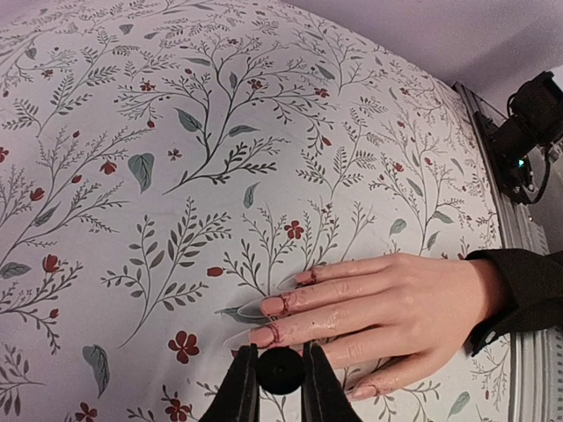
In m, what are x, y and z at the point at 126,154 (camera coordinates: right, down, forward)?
(-0.110, -0.038, 0.195)

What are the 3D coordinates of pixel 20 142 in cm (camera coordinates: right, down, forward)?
(-20.1, -5.0, 16.9)

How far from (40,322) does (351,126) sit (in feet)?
0.997

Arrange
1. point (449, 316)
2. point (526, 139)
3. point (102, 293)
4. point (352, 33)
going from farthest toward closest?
point (352, 33) → point (526, 139) → point (449, 316) → point (102, 293)

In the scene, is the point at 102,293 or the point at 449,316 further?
the point at 449,316

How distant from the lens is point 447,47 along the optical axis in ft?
1.548

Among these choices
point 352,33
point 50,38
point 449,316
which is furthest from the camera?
point 352,33

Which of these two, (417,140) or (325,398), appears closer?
(325,398)

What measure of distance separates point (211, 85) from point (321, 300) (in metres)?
0.214

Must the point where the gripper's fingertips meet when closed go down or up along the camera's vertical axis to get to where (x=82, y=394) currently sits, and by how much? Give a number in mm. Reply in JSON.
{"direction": "down", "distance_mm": 45}

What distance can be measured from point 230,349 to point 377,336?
0.081 meters

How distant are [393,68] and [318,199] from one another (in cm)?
33.5

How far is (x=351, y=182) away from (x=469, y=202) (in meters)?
0.162

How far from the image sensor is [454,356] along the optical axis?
7.27 inches

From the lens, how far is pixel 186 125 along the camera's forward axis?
0.741ft

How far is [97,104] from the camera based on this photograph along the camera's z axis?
21.1 cm

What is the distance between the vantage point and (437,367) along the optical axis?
158 millimetres

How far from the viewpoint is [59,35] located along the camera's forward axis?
24.8cm

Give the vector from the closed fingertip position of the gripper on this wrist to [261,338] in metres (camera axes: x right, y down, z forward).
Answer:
(-0.008, 0.010, 0.038)

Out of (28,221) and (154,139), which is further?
(154,139)

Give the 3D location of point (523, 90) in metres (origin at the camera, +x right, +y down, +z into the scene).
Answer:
(0.351, -0.167, 0.308)

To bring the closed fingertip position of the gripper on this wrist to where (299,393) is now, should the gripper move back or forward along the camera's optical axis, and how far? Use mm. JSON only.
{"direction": "back", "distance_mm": 28}

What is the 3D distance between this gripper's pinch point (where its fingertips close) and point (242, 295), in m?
0.078

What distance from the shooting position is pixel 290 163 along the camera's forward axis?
0.237 meters

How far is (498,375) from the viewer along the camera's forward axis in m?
0.184

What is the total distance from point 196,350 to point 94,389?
0.061 meters

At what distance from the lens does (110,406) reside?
11.3 cm
